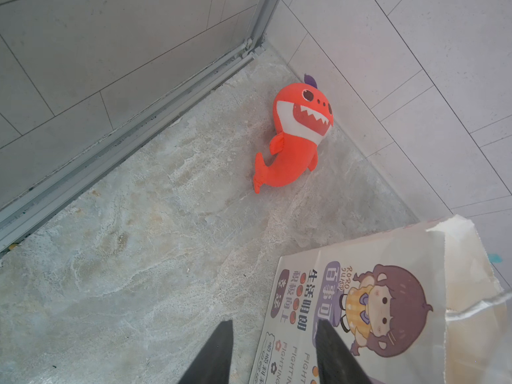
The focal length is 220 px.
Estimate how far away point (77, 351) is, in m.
0.25
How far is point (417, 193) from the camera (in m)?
0.65
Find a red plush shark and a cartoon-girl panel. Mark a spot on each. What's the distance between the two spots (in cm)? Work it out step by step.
Red plush shark: at (294, 138), depth ≈ 39.3 cm
Cartoon-girl panel: at (379, 320), depth ≈ 19.2 cm
Difference in the image plane ≈ 21.0 cm
Depth difference = 39.3 - 19.2 = 20.1 cm
Distance = √(difference in the image plane² + depth difference²) = √(21.0² + 20.1²) = 29.1 cm
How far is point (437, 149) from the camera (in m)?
0.55
